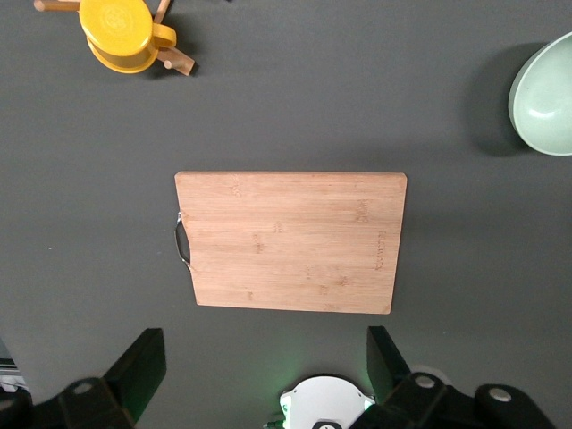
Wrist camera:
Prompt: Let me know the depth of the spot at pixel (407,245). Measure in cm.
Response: roughly 52.7 centimetres

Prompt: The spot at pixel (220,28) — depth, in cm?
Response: roughly 43.0 centimetres

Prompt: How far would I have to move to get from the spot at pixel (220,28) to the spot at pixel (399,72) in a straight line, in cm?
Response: roughly 23.2 centimetres

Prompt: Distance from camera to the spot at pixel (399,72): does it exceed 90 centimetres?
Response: no

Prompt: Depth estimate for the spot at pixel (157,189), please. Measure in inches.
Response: roughly 20.9 inches

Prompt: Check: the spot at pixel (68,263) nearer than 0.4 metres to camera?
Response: no

